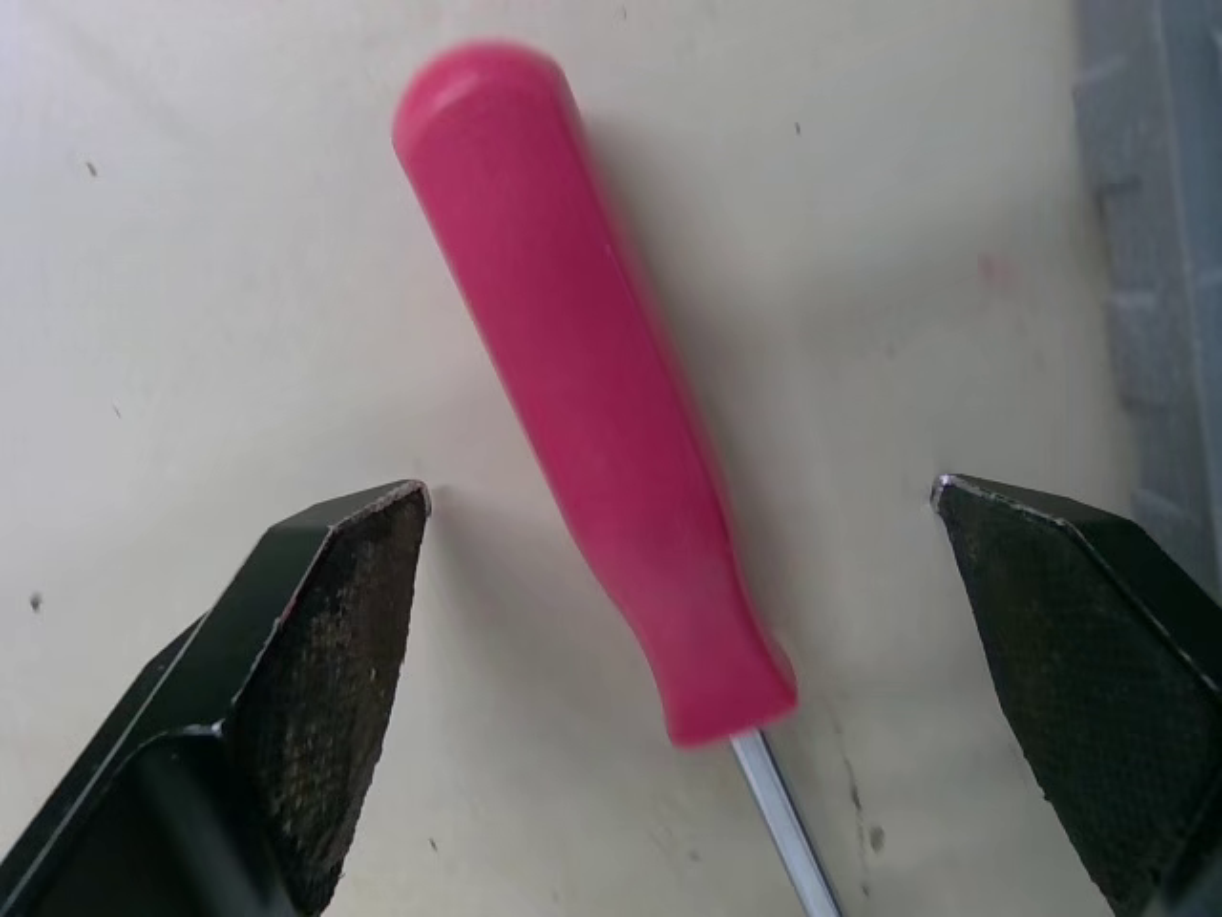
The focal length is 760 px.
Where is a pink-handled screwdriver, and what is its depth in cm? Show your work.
Position in the image: (594, 402)
Endpoints: (564, 515), (711, 457)
Size in pixels = sqrt((711 - 564)^2 + (515 - 457)^2) = 158 px
True size ≈ 1.9 cm
Distance = focal length * true size / size in pixels = 760 * 1.9 / 158 = 9.1 cm
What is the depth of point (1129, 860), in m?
0.065
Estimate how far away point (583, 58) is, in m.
0.092
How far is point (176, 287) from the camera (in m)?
0.100
